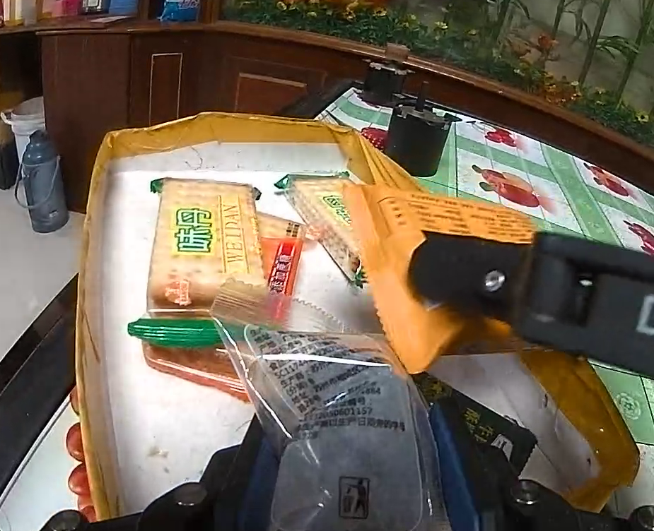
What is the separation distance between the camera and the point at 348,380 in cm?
10.6

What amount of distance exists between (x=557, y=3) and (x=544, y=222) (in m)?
1.135

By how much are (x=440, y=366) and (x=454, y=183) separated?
0.253 metres

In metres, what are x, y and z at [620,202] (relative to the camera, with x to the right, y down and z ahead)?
(0.419, -0.099, 0.518)

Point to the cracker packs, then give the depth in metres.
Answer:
(206, 246), 0.178 metres

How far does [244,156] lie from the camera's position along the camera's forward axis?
0.984 ft

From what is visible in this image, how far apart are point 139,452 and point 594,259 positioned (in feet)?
0.504

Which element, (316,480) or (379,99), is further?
(379,99)

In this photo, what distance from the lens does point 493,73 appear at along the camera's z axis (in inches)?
47.24

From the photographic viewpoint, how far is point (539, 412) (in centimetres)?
18.2

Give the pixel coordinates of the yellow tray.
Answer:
(93, 316)

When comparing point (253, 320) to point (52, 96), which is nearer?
point (253, 320)

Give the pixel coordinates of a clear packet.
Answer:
(341, 457)

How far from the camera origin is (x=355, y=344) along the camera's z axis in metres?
0.117

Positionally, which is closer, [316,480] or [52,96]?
[316,480]

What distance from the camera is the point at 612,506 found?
0.153 m

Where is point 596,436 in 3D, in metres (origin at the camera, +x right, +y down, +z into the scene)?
(0.114, 0.072, 0.148)

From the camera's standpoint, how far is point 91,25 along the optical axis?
1.105 m

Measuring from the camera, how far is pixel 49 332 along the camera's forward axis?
0.591ft

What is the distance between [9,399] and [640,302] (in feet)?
0.708
